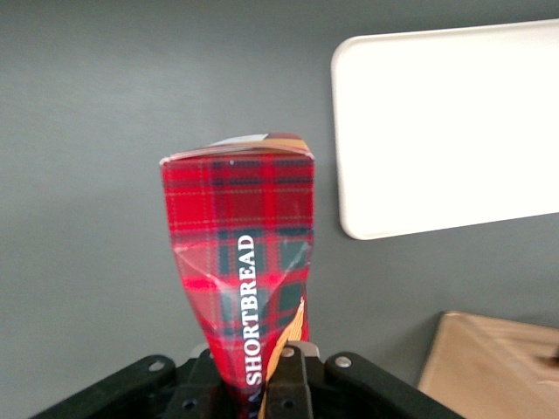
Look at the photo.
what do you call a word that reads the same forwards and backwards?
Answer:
it's called a palindrome.
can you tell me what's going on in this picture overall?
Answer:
a red tartan packet labelled shortbread is at the black gripper, above a plain grey surface. a white rectangular item with rounded corners is at the upper right, and part of something wooden shows at the lower right.
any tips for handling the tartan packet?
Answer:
hold it gently, contents may crumble
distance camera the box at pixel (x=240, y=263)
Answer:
Around 8.6 centimetres.
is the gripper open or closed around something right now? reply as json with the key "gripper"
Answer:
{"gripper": "closed"}
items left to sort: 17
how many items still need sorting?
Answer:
17 items
